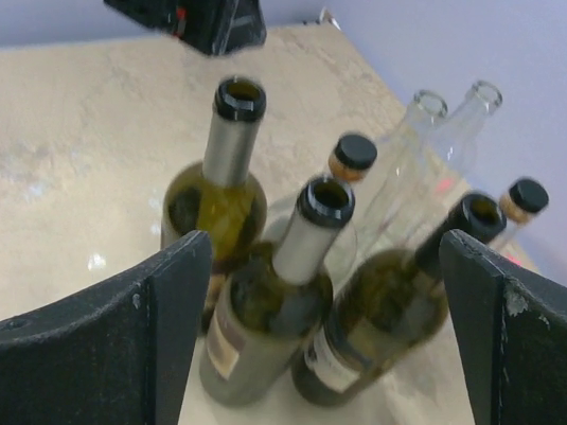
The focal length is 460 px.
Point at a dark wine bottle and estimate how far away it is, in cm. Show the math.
Position in the image: (389, 314)
Edge pixels: (367, 258), (429, 338)
Size in pixels = √((429 − 367)² + (338 − 258)²) = 101 px
Real size ≈ 6.8 cm
Depth = focal length × real size / size in pixels = 460 × 6.8 / 101 = 31.0 cm
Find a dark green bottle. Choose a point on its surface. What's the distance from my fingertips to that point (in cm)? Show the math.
Where the fingertips would meet: at (325, 239), depth ≈ 15.0 cm
Dark green bottle: at (273, 305), depth ≈ 28.2 cm
Ahead = object depth − fingertip depth = 28.2 − 15.0 = 13.2 cm
Right of the fingertips ≈ -3.3 cm
Down from the fingertips ≈ 5.4 cm
Straight-line distance = √(ahead² + right² + down²) = √(13.2² + (-3.3)² + 5.4²) = 14.6 cm
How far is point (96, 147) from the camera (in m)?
0.544
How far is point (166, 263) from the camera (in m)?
0.111
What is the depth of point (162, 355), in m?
0.107
